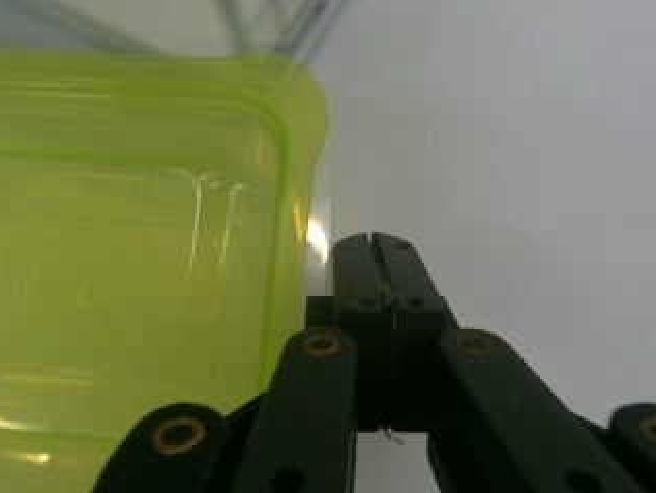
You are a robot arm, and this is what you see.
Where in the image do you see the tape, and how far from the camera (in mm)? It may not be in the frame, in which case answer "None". None
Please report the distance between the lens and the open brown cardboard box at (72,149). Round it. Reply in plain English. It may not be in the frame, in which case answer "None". None
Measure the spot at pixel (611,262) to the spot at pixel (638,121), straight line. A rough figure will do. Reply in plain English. The distance from the spot at pixel (611,262) to the spot at pixel (638,121) is 50 mm.
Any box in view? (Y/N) Y.
